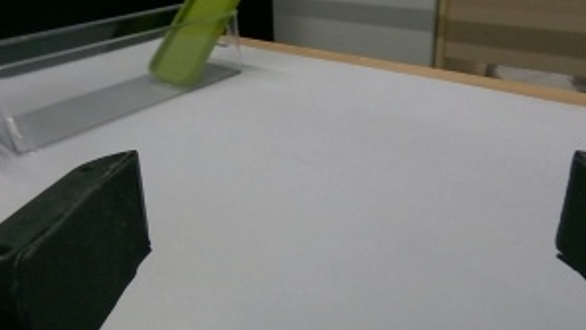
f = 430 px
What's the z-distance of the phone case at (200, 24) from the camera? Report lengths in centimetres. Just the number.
45.1

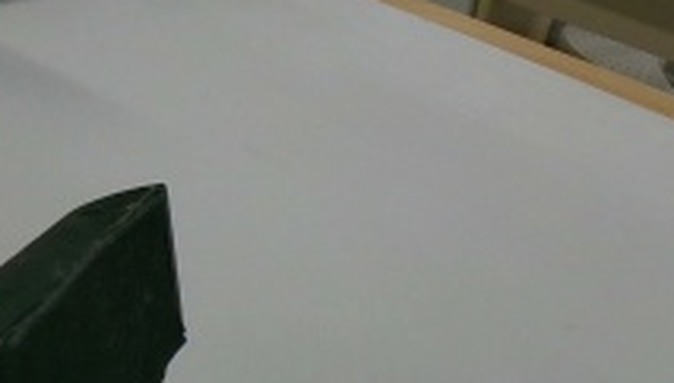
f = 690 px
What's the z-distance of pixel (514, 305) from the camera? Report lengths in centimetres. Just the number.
24.8

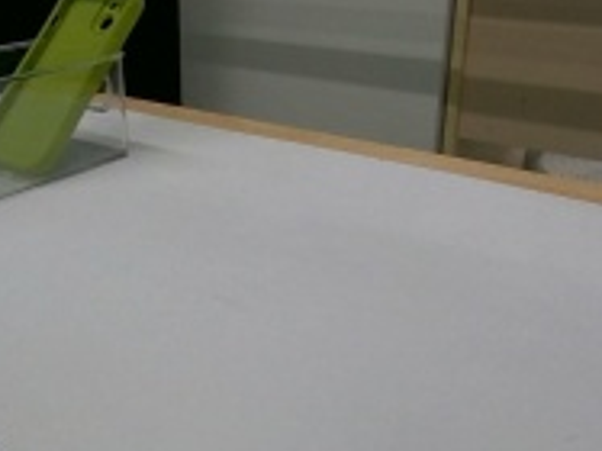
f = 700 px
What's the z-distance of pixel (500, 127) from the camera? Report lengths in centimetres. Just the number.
153.4

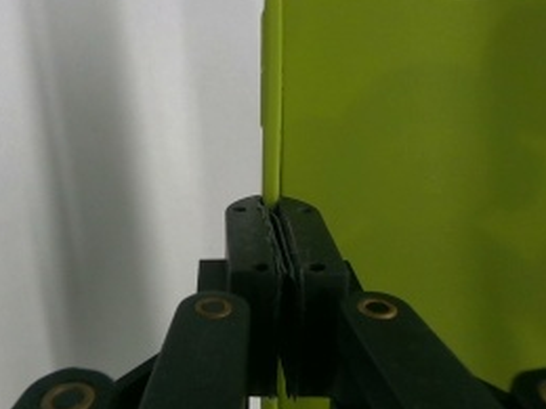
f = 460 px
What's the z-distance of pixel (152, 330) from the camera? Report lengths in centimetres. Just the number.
16.2

